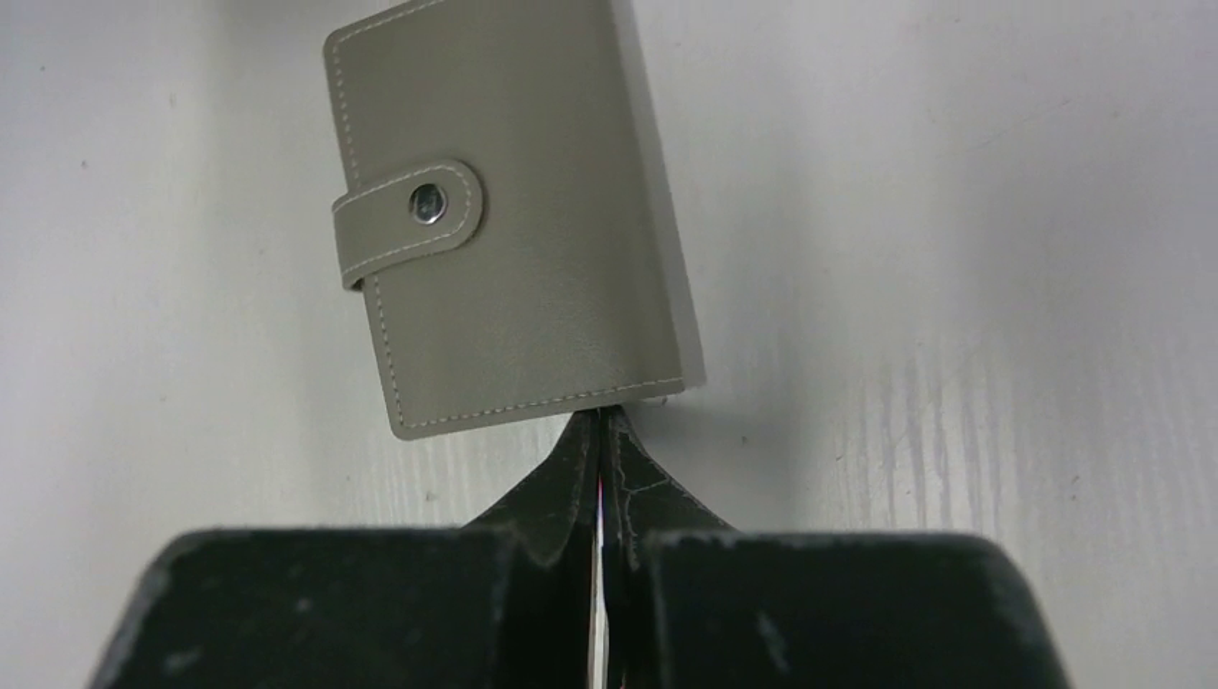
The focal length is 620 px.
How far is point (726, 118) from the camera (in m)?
0.15
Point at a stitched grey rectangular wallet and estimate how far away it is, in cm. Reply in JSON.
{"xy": [496, 221], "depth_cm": 13.5}
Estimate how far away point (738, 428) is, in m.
0.14
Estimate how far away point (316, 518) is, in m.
0.18
